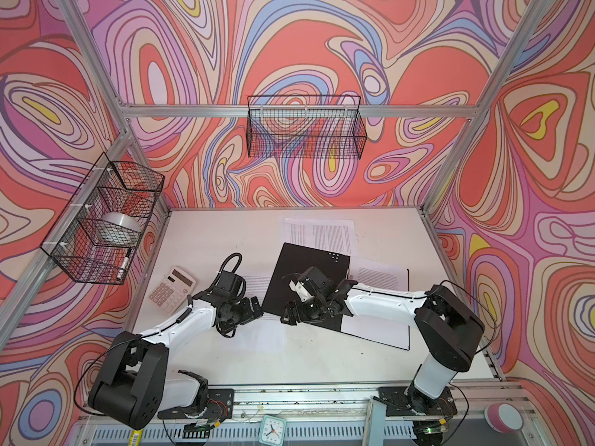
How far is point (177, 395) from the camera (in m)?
0.57
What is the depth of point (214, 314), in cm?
61.6
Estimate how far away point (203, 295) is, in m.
0.66
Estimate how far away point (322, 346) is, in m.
0.86
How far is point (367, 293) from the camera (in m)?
0.60
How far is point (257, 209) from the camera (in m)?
1.28
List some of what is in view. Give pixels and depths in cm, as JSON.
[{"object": "silver tape roll", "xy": [122, 228], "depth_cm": 70.8}]
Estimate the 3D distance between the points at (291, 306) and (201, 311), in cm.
28.2
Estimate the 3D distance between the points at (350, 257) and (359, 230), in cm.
15.7
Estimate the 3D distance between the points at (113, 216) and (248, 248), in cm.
48.5
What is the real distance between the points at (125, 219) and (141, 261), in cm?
37.5
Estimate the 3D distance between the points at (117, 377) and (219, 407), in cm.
40.2
